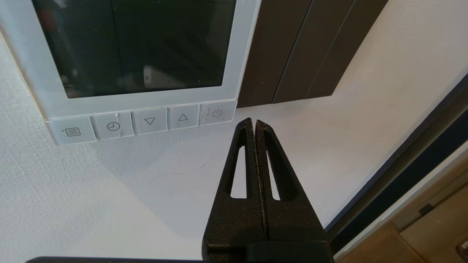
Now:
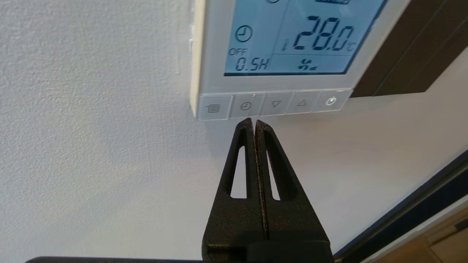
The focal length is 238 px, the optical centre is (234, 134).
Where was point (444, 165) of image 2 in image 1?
[386, 159]
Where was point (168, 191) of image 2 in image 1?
[75, 216]
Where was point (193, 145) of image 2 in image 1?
[86, 167]
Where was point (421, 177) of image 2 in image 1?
[367, 172]
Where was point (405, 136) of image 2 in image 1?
[333, 137]
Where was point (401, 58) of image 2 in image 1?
[288, 65]
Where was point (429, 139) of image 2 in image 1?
[361, 137]
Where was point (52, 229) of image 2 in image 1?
out of view
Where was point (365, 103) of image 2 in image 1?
[274, 109]
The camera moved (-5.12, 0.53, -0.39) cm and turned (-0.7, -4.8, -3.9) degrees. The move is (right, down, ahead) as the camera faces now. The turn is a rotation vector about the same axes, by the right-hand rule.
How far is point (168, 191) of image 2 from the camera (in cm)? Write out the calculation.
Same point in image 1: (75, 216)
Lens distortion: small
Without the rotation = (75, 216) rotated by (0.7, 4.8, 3.9) degrees = (98, 199)
Parallax in x = 98 - 168 = -70 px
Pixels from centre = 98 - 234 = -136 px
Depth = (focal length × move right - pixels from centre × move ahead) / parallax = (238 × (-5.12) - (-136) × (-0.39)) / (-70) = (-1218.56 - 53.04) / (-70) = -1271.6 / (-70) = 18.2 cm
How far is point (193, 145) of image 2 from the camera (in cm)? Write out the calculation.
Same point in image 1: (86, 167)
Lens distortion: small
Without the rotation = (86, 167) rotated by (0.7, 4.8, 3.9) degrees = (111, 154)
Parallax in x = 111 - 193 = -82 px
Pixels from centre = 111 - 234 = -123 px
Depth = (focal length × move right - pixels from centre × move ahead) / parallax = (238 × (-5.12) - (-123) × (-0.39)) / (-82) = (-1218.56 - 47.97) / (-82) = -1266.53 / (-82) = 15.4 cm
